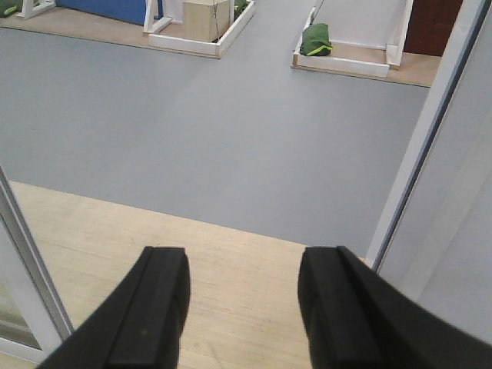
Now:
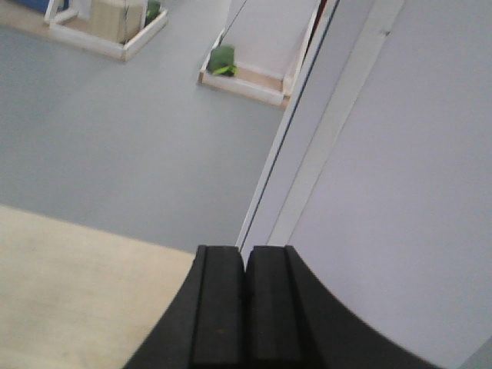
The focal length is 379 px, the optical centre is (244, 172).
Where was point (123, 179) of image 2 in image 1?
[231, 175]
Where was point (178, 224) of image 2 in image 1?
[290, 218]
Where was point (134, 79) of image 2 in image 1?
[231, 71]
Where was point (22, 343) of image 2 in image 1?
hidden
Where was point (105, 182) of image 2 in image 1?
[215, 179]
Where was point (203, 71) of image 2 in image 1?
[297, 53]
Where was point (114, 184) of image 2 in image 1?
[223, 181]
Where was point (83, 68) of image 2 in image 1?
[183, 68]
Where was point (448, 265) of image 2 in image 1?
out of view
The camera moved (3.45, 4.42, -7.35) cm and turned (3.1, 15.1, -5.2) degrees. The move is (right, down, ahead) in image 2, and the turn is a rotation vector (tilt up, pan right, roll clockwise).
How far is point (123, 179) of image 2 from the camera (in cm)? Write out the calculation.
Match in image 1: (231, 175)
Lens distortion: small
Without the rotation = (231, 175) rotated by (-3.1, -15.1, 5.2) degrees = (126, 190)
Shift in y = 190 - 179 = 11 px
Pixels from centre = 190 - 172 = 18 px
Depth = (focal length · move down - pixels from centre · move ahead) / shift = (379 · 4.42 - 18 · (-7.35)) / 11 = (1675.18 - (-132.3)) / 11 = 1807.48 / 11 = 164.3 cm
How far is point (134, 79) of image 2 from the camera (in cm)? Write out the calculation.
Match in image 1: (231, 71)
Lens distortion: small
Without the rotation = (231, 71) rotated by (-3.1, -15.1, 5.2) degrees = (137, 84)
Shift in y = 84 - 79 = 5 px, too small to triangulate
Depth by eye ≈ 240.0 cm
